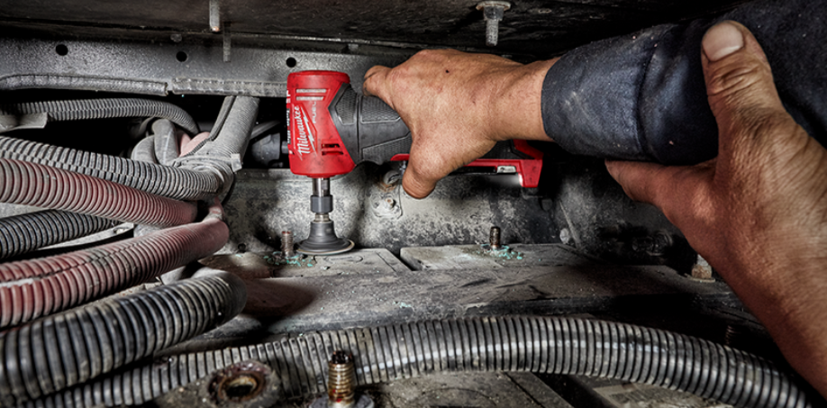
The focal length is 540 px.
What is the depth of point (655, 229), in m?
0.55
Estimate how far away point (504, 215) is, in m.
0.70
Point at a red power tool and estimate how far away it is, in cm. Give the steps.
Pixel: (356, 141)
Edge pixels: (287, 136), (541, 167)
Size in the image = sqrt((541 - 287)**2 + (167 - 136)**2) = 256 px
Actual size ~ 24.0 cm
Depth = focal length * actual size / size in the image = 540 * 24.0 / 256 = 50.6 cm
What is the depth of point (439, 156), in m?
0.40
